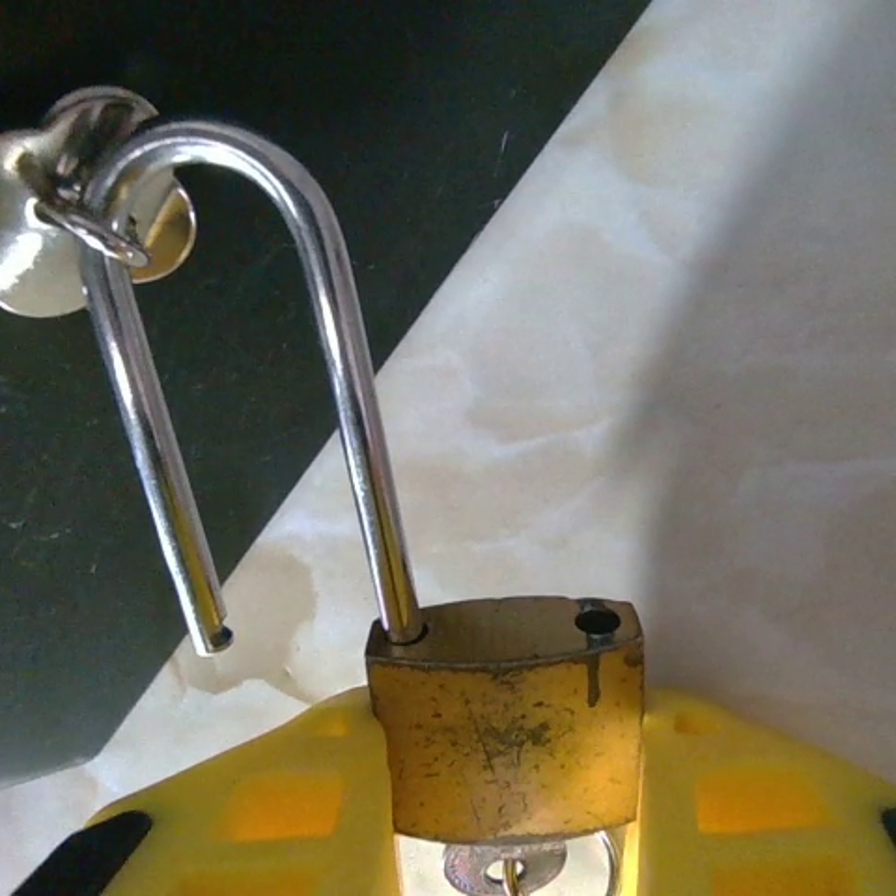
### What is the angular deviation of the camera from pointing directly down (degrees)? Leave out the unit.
32

